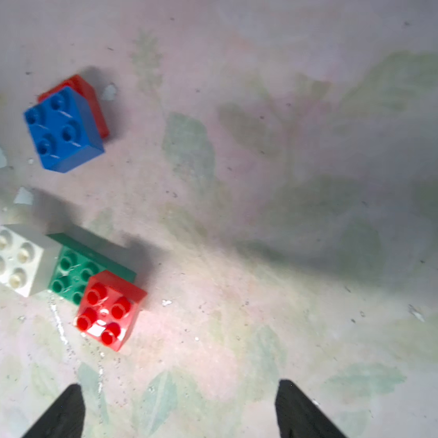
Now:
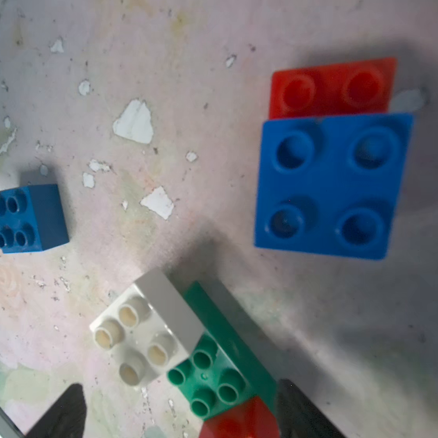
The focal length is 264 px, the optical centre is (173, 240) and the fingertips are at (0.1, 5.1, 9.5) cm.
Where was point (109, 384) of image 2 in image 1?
[39, 352]
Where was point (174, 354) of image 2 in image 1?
[37, 257]
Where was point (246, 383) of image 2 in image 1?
[99, 266]
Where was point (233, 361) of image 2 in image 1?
[89, 258]
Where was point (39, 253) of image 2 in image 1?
out of view
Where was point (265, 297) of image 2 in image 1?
[100, 219]
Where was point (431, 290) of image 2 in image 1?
[164, 168]
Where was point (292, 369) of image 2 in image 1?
[133, 256]
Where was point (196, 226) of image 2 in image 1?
[48, 199]
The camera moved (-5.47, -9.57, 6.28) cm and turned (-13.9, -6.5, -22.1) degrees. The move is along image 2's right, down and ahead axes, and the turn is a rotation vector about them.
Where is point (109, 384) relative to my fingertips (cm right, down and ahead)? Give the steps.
Match in image 1: (39, 352)
Lens distortion: small
Without the rotation = (39, 352) rotated by (13.9, 6.5, 22.1) degrees = (62, 234)
Shift in y = 234 - 384 = -150 px
Pixels from centre = 234 - 240 = -6 px
Depth = (focal length × move down - pixels from centre × move ahead) / shift = (264 × (-9.57) - (-6) × 6.28) / (-150) = (-2526.48 - (-37.68)) / (-150) = -2488.8 / (-150) = 16.6 cm
Right of the camera ≈ -4.0 cm
Down from the camera ≈ 8.4 cm
From the fingertips = (right, down, depth) - fingertips = (-4.0, 8.4, 16.6) - (0.1, 5.1, 9.5) = (-4.1, 3.3, 7.1) cm
Between the fingers? no
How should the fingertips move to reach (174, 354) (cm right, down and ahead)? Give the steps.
Match in image 1: (37, 257)
Lens distortion: small
Without the rotation = (37, 257) rotated by (13.9, 6.5, 22.1) degrees = (84, 148)
Shift in y = 148 - 354 = -206 px
Pixels from centre = 148 - 240 = -92 px
Depth = (focal length × move down - pixels from centre × move ahead) / shift = (264 × (-9.57) - (-92) × 6.28) / (-206) = (-2526.48 - (-577.76)) / (-206) = -1948.72 / (-206) = 9.5 cm
Right of the camera ≈ 0.0 cm
Down from the camera ≈ 3.8 cm
From the fingertips = (right, down, depth) - fingertips = (0.0, 3.8, 9.5) - (0.1, 5.1, 9.5) = (-0.1, -1.3, 0.0) cm
Between the fingers? maybe
